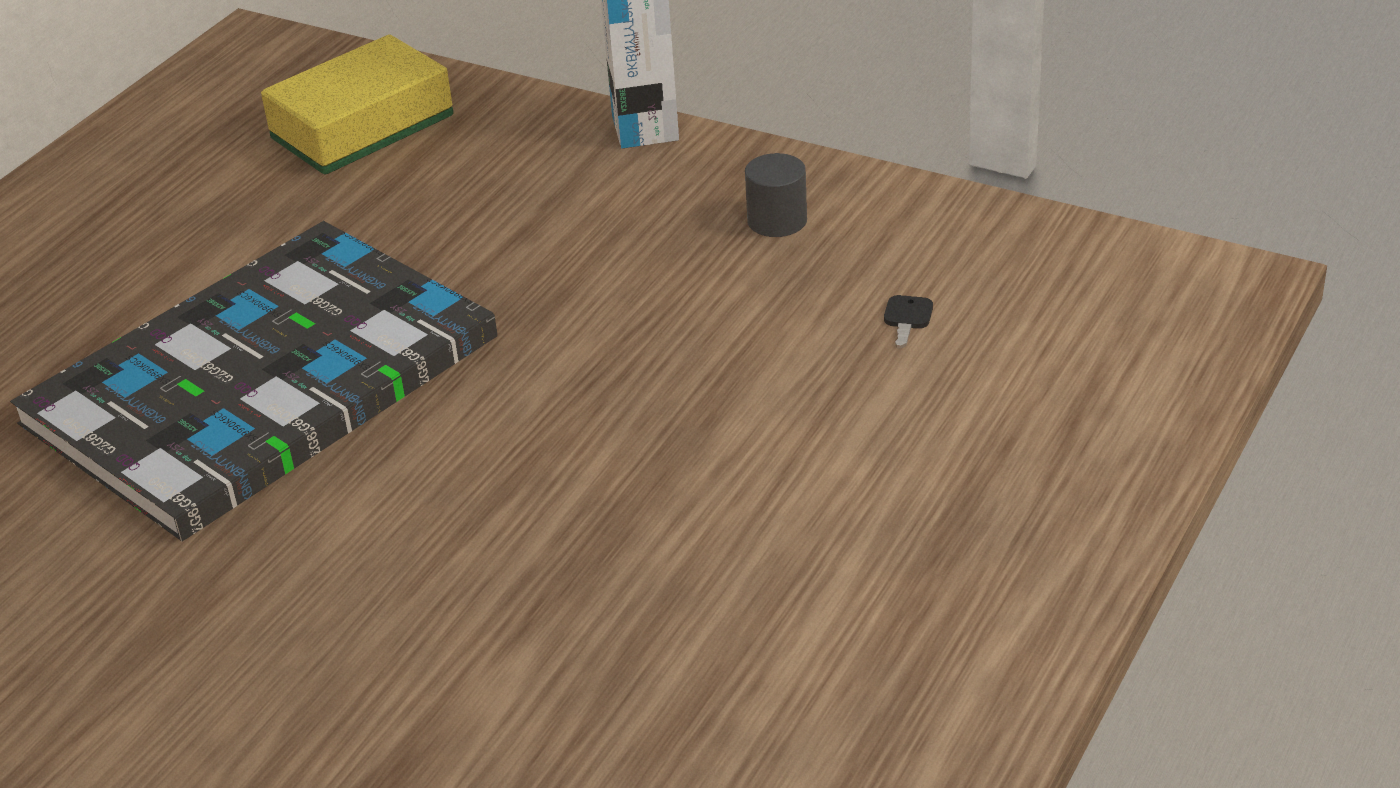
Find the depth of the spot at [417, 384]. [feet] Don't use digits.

Four feet

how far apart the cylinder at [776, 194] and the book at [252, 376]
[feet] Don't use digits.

One foot

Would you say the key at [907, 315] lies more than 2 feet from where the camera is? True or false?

True

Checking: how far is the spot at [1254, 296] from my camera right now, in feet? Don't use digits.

Four feet

